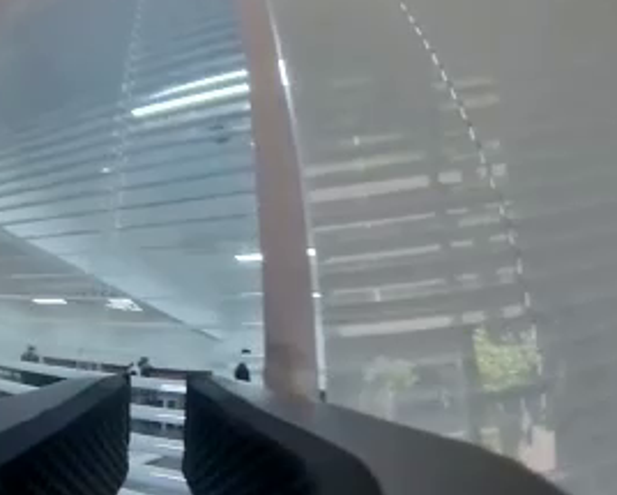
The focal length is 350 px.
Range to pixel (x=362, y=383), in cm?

roughly 21.5 cm

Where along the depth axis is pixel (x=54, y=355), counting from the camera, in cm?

roughly 25.0 cm

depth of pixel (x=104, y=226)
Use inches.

roughly 11.3 in

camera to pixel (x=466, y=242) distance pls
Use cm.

roughly 24.2 cm

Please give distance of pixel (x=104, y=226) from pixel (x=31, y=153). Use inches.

roughly 7.5 in

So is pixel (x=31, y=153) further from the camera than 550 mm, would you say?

no

